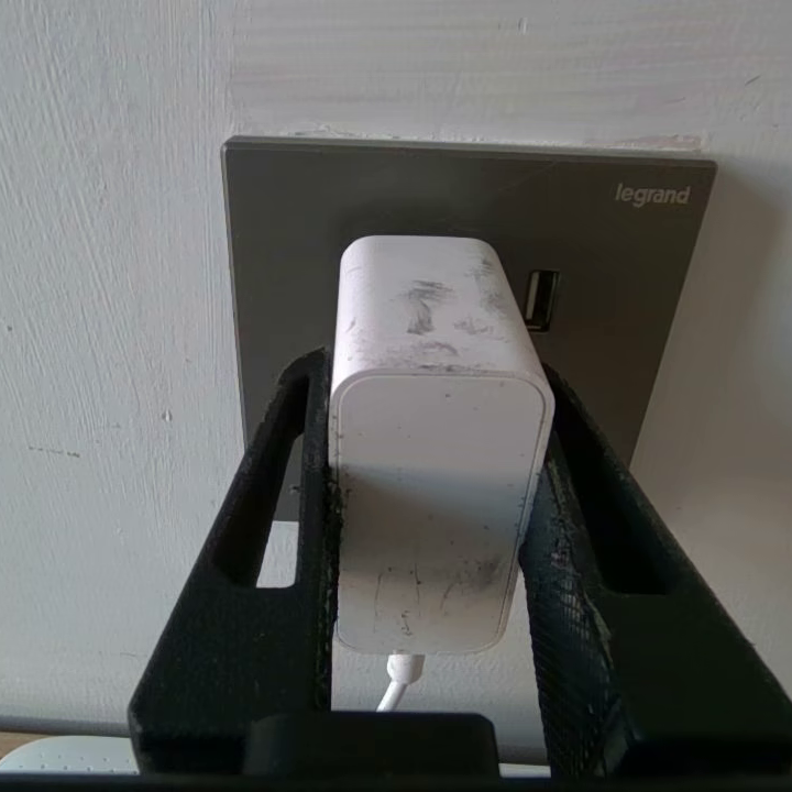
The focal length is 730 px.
The white adapter measures 29 millimetres across.
Between the dark grey square wall socket @ (x=584, y=218) and the white adapter @ (x=442, y=397), the distance is 64 millimetres.
The longest measurement of the white adapter is around 70 millimetres.
The distance from the camera to the white adapter comes out to 93 millimetres.
